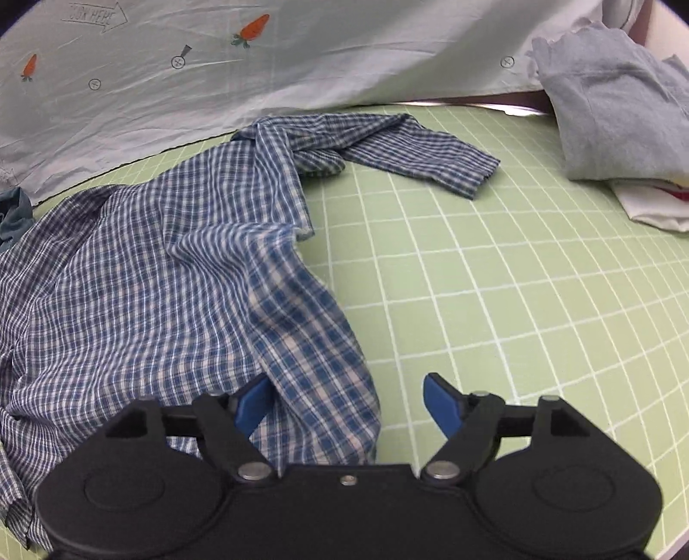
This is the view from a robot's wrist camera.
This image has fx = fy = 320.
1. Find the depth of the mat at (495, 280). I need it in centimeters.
Roughly 25.1 centimetres
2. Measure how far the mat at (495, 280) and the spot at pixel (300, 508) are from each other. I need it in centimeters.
Roughly 24.8 centimetres
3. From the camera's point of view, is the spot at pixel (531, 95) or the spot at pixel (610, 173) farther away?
The spot at pixel (531, 95)
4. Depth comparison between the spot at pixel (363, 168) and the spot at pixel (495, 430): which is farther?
The spot at pixel (363, 168)
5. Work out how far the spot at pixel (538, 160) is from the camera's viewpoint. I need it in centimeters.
Roughly 37.4 centimetres
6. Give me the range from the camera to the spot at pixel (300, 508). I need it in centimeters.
Roughly 4.6 centimetres
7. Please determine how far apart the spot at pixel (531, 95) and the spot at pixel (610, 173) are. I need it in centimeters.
Roughly 27.4 centimetres
